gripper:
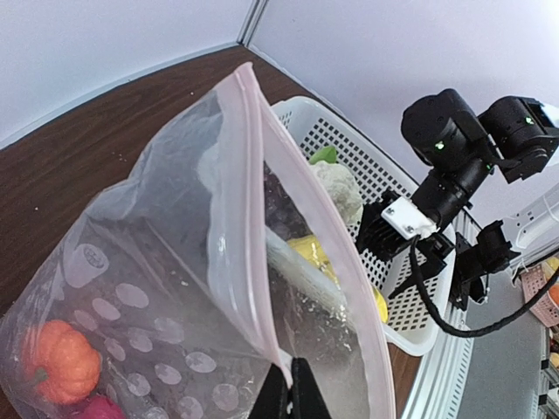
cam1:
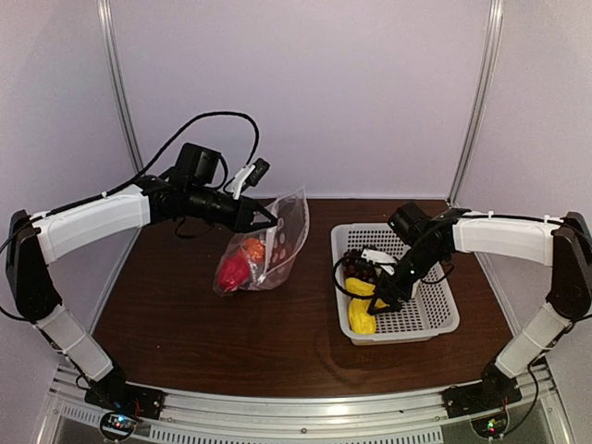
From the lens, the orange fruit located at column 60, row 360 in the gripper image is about 18.0 cm away.
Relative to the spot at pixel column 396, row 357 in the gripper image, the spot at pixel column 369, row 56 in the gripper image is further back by 19.6 cm.
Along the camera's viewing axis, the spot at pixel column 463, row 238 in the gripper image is 61.3 cm out.
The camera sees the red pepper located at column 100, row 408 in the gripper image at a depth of 19.0 cm.
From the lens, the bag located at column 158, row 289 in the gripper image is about 24.2 cm away.
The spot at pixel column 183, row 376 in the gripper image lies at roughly 22.8 cm from the camera.
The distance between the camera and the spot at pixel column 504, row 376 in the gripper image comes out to 46.1 cm.
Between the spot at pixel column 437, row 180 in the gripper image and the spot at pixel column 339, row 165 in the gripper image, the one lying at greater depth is the spot at pixel column 339, row 165 in the gripper image.
